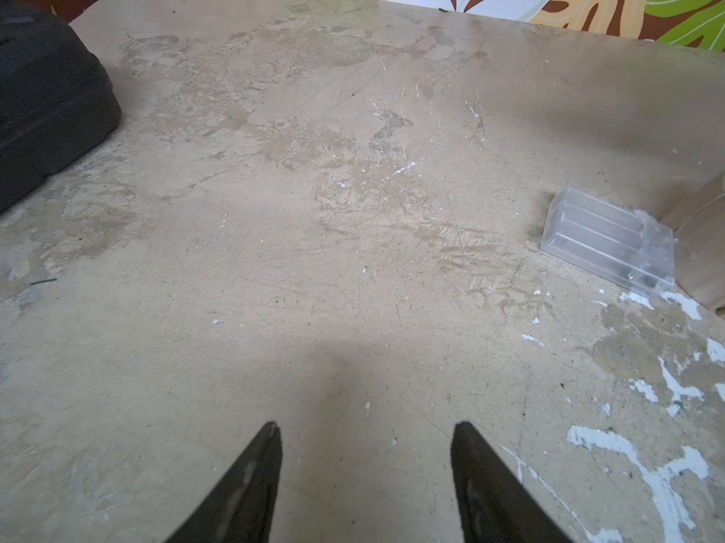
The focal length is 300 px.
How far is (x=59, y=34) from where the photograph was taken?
0.645 ft

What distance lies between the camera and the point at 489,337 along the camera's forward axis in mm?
182

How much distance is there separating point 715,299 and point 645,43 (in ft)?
1.314

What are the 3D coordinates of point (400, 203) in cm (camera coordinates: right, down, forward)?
(2.9, -4.8, 22.9)

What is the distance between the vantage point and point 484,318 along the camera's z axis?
0.187m

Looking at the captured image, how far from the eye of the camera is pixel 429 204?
0.758ft

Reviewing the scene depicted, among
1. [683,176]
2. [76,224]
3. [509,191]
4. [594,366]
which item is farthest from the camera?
[683,176]

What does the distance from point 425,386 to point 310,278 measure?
0.091 meters

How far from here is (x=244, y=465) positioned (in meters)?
0.076

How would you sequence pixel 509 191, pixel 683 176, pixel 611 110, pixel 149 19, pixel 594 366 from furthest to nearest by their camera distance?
pixel 149 19, pixel 611 110, pixel 683 176, pixel 509 191, pixel 594 366

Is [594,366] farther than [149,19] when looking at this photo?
No

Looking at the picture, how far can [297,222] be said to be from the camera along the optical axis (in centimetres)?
21.5

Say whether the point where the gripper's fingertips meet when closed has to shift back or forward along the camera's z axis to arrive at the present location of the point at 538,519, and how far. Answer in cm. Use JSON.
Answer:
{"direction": "back", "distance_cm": 3.5}

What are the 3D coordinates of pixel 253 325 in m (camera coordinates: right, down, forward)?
(-0.062, 0.029, 0.176)

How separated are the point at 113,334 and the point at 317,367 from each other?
113 millimetres

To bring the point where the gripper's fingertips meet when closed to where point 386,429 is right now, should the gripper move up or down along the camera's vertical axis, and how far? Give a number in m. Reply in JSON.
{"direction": "down", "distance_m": 0.025}

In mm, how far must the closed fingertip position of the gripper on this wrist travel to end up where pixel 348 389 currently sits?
68

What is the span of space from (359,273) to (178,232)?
0.123 m

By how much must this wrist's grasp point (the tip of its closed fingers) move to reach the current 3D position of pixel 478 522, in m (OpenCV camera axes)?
(0.028, 0.012, -0.017)

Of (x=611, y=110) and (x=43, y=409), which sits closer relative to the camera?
(x=43, y=409)

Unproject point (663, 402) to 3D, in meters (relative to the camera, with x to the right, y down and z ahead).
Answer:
(0.169, 0.069, 0.169)

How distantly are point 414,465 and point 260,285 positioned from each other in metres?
0.125

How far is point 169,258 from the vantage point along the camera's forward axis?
0.194 metres

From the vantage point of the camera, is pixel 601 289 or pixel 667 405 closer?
pixel 667 405

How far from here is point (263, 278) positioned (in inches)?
7.52

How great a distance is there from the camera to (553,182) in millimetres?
252

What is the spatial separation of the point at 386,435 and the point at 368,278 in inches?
3.34
